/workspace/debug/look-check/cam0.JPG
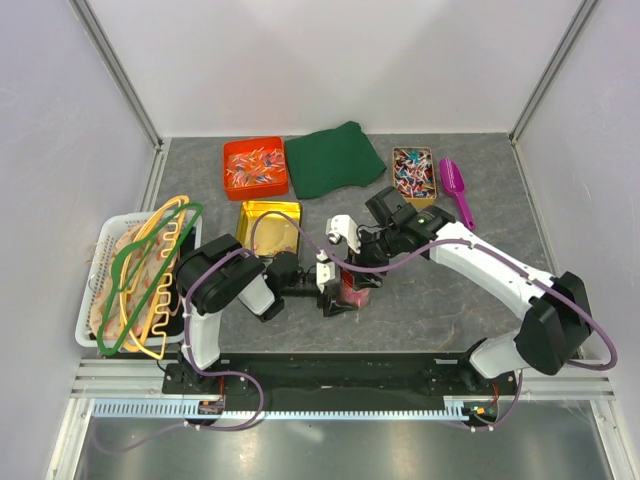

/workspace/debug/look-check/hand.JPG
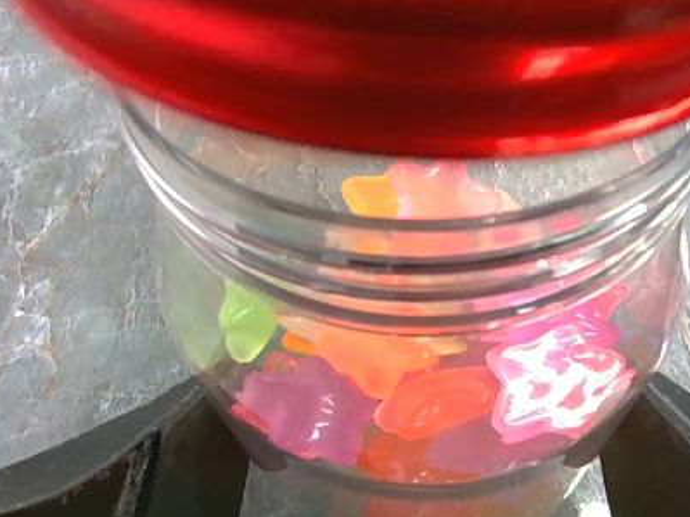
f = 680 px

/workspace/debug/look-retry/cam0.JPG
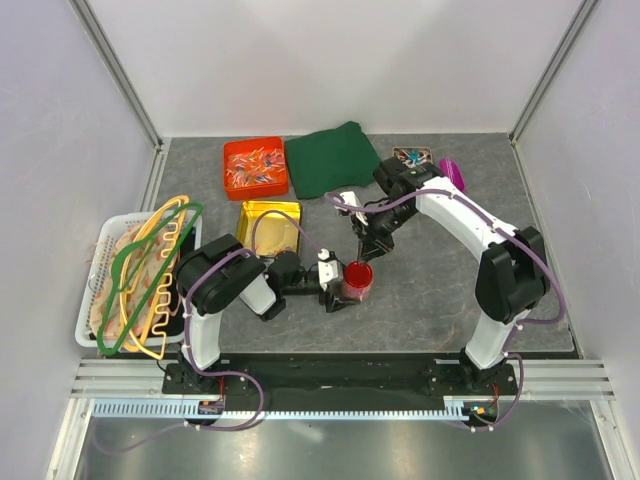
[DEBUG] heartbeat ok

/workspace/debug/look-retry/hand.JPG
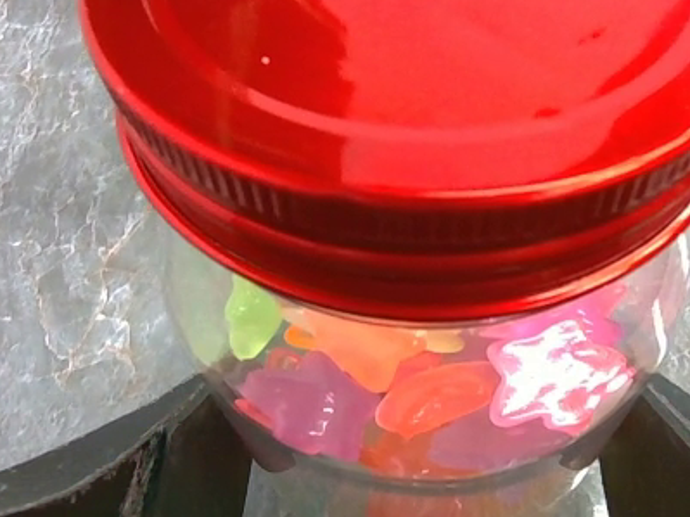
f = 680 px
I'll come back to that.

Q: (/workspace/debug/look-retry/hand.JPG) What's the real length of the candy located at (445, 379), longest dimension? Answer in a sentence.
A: It's about 13mm long.
